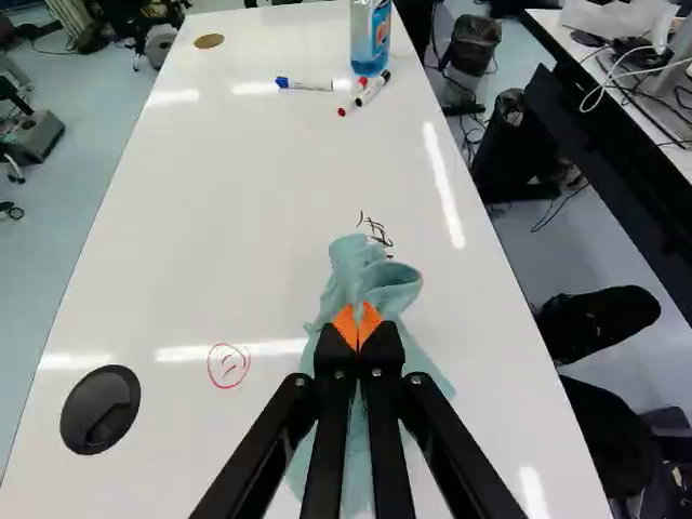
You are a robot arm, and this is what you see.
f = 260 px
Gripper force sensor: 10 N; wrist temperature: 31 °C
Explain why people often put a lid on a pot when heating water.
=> A lid traps heat and steam, so the water boils faster and uses less energy.
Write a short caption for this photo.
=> A robot gripper holds a cloth over a glossy white table with scribbles on it.
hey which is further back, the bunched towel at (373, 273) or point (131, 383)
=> point (131, 383)
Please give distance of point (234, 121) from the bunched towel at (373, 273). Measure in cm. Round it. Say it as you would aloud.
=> forty-eight centimetres
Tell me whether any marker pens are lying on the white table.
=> Yes, there are marker pens lying on the white table.
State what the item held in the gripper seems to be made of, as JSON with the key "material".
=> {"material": "fabric"}
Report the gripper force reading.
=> 10 N
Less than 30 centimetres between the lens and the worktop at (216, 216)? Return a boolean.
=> false
